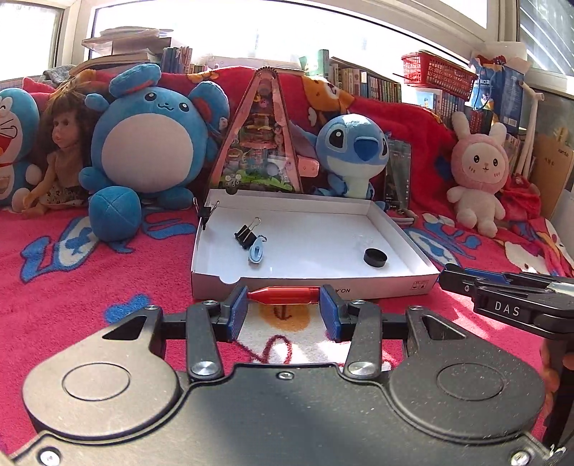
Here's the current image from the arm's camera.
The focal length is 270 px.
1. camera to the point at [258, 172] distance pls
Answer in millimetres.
456
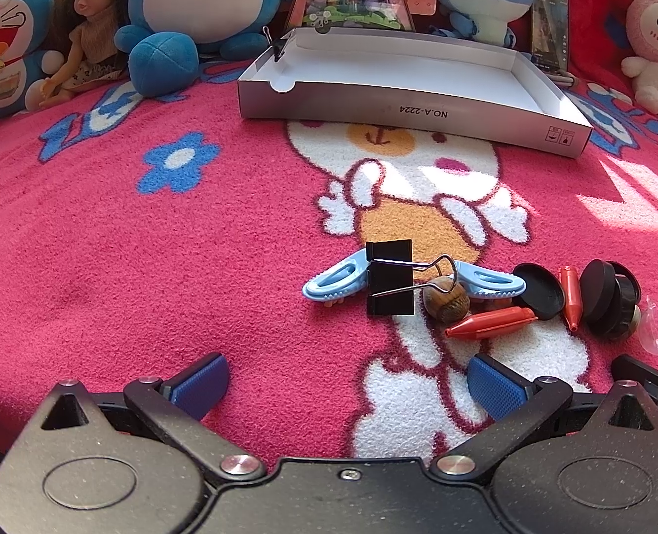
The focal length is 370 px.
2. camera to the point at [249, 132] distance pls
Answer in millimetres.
272
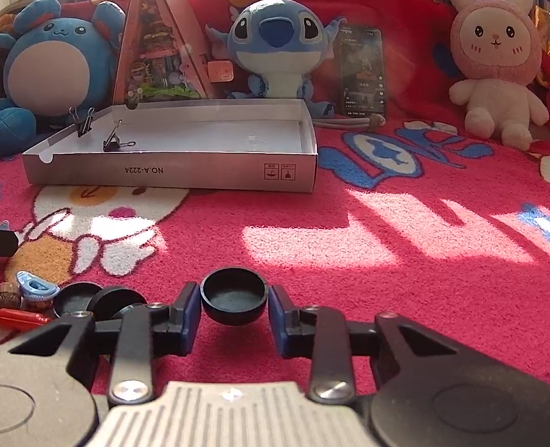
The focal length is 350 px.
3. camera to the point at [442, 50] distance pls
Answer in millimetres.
511
